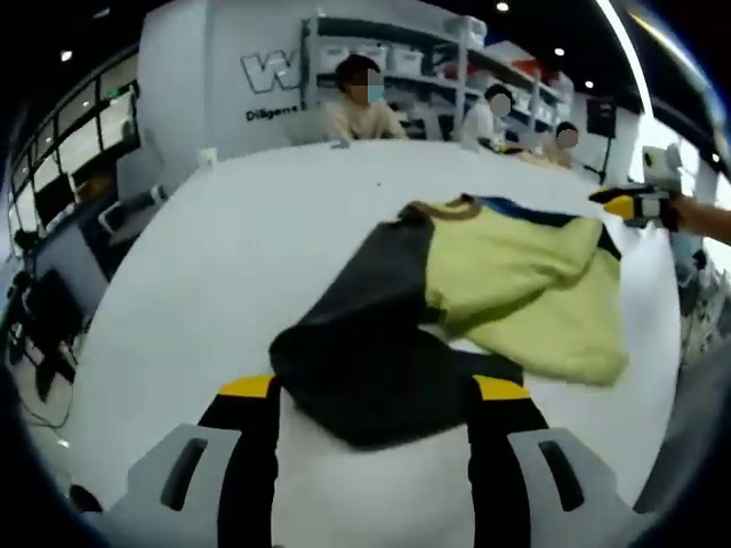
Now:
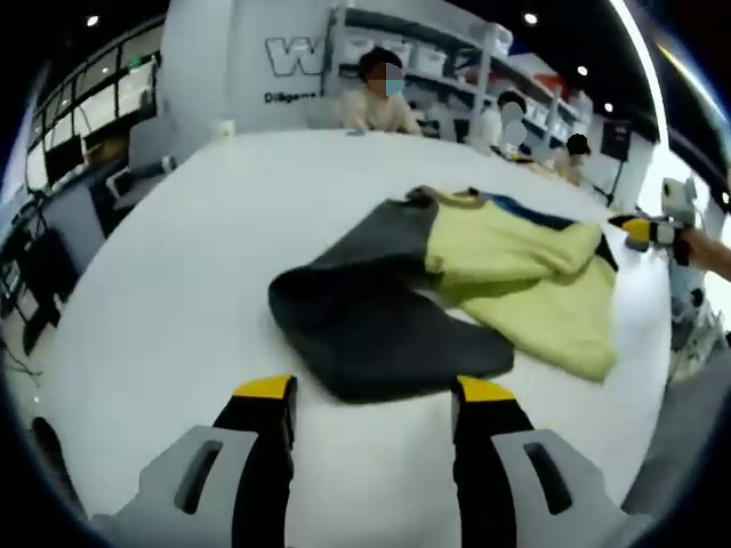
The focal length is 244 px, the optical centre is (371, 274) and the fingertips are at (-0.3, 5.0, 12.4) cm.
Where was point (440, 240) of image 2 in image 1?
[438, 265]
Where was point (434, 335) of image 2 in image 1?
[441, 373]
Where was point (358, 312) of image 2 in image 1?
[364, 363]
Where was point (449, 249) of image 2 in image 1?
[449, 273]
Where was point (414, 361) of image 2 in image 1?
[423, 405]
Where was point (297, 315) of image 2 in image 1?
[302, 375]
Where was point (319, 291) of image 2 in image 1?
[321, 346]
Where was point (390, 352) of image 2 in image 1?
[397, 397]
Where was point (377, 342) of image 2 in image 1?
[386, 393]
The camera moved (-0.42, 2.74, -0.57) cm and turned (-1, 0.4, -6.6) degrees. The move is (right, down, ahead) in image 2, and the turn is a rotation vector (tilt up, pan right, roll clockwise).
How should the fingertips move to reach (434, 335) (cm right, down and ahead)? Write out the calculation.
Same point in image 1: (441, 373)
Lens distortion: too large to triangulate
Depth ≈ 15.3 cm
Right of the camera ≈ 4.1 cm
Down from the camera ≈ 4.0 cm
Offset = (right, down, depth) - fingertips = (4.1, 4.0, 15.3) - (-0.3, 5.0, 12.4) = (4.4, -1.0, 2.9) cm
Between the fingers? no
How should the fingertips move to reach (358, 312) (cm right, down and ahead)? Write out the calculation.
Same point in image 1: (364, 363)
Lens distortion: too large to triangulate
Depth ≈ 15.7 cm
Right of the camera = (x - centre x) * depth / focal length = (358 - 371) * 15.7 / 244 = -0.8 cm
Down from the camera = (y - centre y) * depth / focal length = (312 - 274) * 15.7 / 244 = 2.4 cm
Offset = (right, down, depth) - fingertips = (-0.8, 2.4, 15.7) - (-0.3, 5.0, 12.4) = (-0.5, -2.6, 3.3) cm
Between the fingers? no
